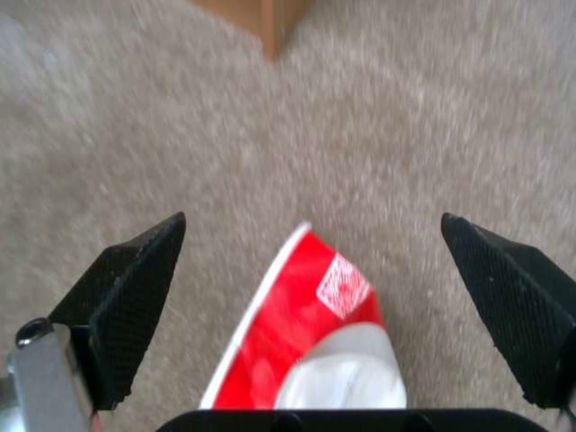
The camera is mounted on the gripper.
How far do you reckon point [142, 220] is from the wrapper @ [312, 324], in m? Reply in plain English.

The wrapper @ [312, 324] lies at a distance from point [142, 220] of about 0.137 m.

What distance separates point [185, 161] from point [509, 302], in m? Reply in plain English.

Measured point to point, point [185, 161] and point [509, 302] are 0.213 m apart.

Estimate how far from the lens the wrapper @ [312, 324] is. Report lengths in m. Reply in plain English.

In camera coordinates, the wrapper @ [312, 324] has a depth of 0.170 m.

Say whether point [214, 86] sits closer to the lens than point [142, 220] does. Reply YES or NO.

NO

depth from camera for point [140, 177]
Report lengths in m. Reply in plain English.

The distance from the camera to point [140, 177] is 0.224 m.

Seen from the camera, which is farther off, point [353, 54] or point [185, 161]? Reply in plain English.

Seen from the camera, of point [353, 54] and point [185, 161] the further one is point [353, 54].

Which one is more distant from the lens: point [261, 246] or point [509, 302]? Reply in plain English.

Measured from the camera, the farther of point [261, 246] and point [509, 302] is point [261, 246].

